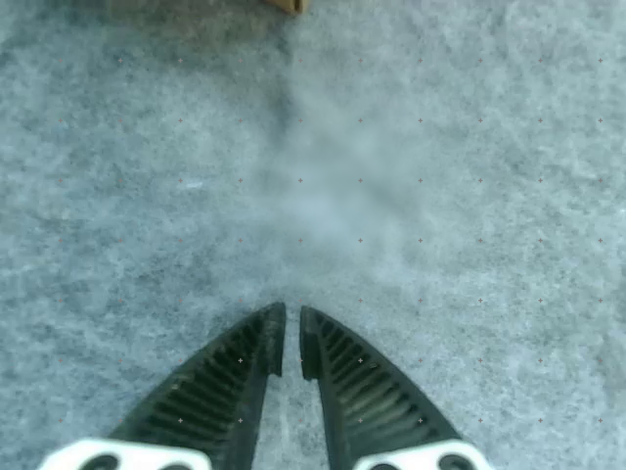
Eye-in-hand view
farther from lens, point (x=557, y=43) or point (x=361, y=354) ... Point (x=557, y=43)
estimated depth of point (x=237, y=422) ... 8.5 centimeters
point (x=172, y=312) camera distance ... 12.9 centimeters
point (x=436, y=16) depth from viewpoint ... 14.9 centimeters
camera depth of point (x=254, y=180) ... 13.6 centimeters
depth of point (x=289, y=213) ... 13.6 centimeters
